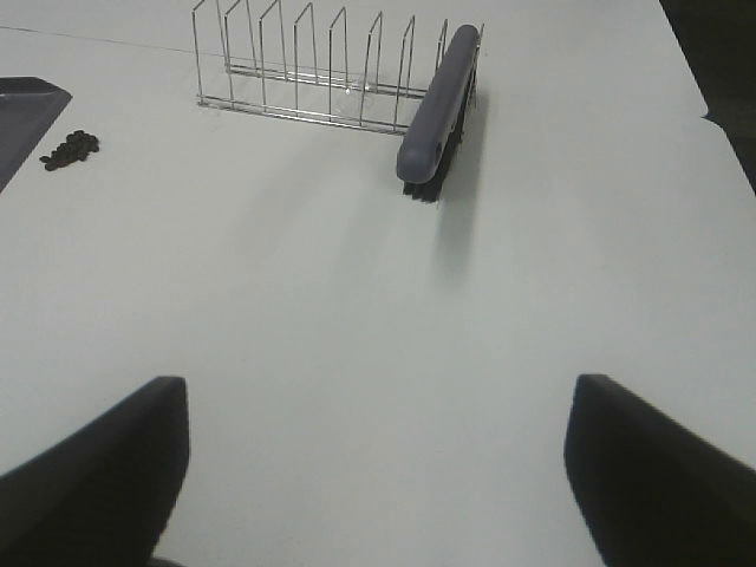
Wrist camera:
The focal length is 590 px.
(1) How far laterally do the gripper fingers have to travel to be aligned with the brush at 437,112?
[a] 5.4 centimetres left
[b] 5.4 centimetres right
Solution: [b] 5.4 centimetres right
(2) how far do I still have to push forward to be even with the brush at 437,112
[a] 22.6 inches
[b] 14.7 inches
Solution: [b] 14.7 inches
